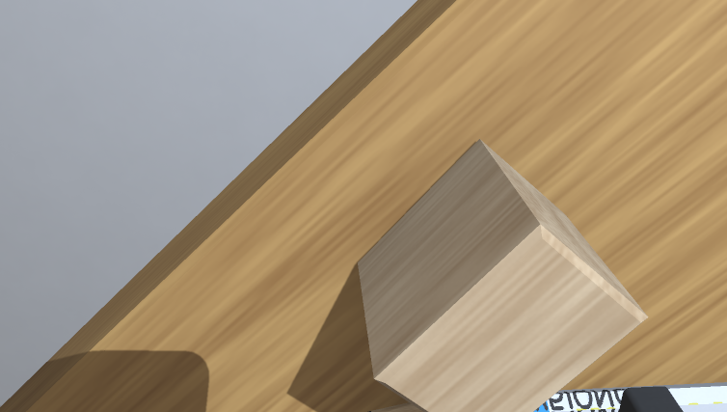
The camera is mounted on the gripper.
- How much distance lies between the block at (487, 300) and the pencil at (600, 405), point to point? Give it in centimeters. A rough figure will do. Digits only.
= 8
- What depth does the camera see the block at (487, 300) at? Give it in centimeters. A rough figure will do. Digits only.
= 11
- Estimate depth: point (533, 137). Give it in centimeters. A rough figure will do. Digits only.
= 14
